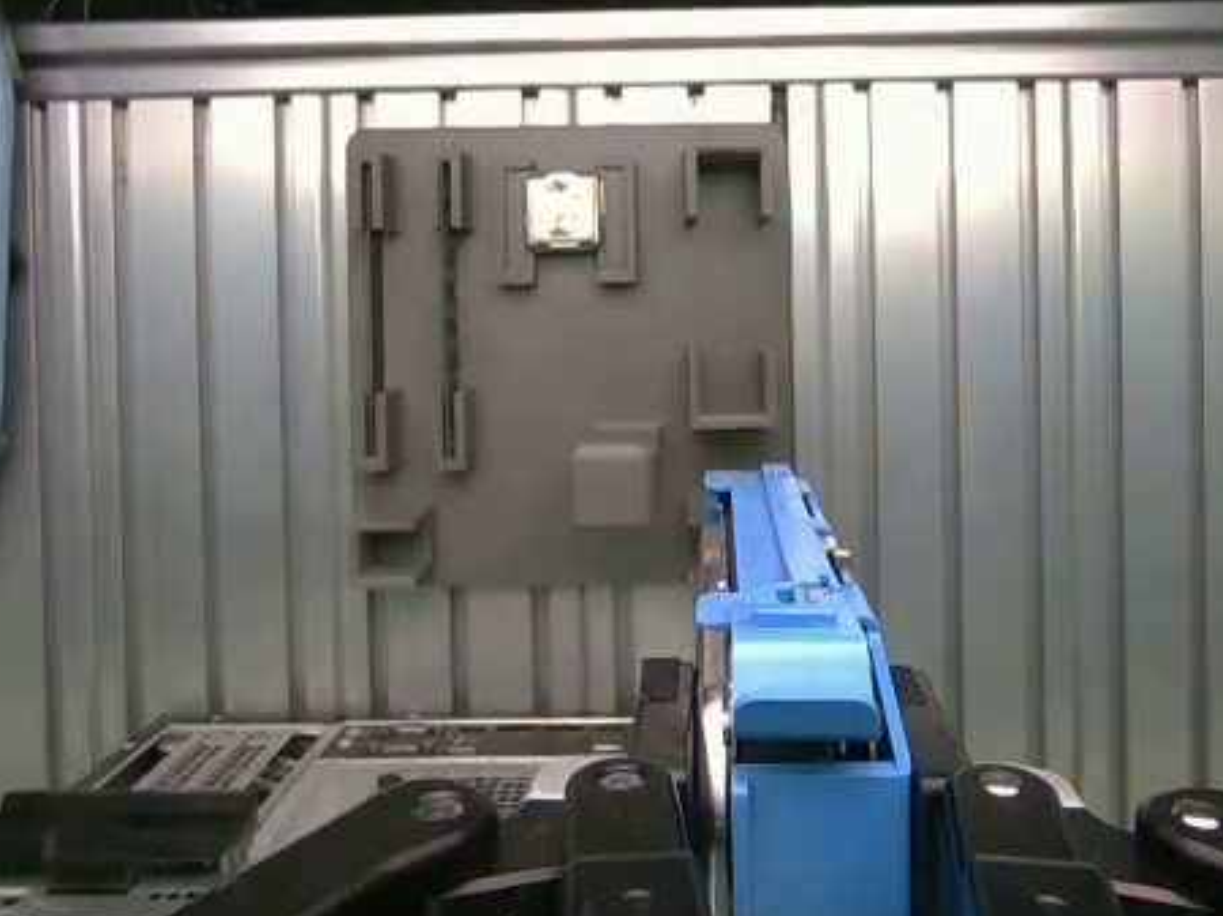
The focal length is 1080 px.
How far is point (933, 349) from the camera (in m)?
0.521
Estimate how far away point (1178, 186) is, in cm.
52.2
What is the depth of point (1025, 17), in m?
0.518
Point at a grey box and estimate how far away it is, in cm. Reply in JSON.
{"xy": [550, 390], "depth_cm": 51.1}
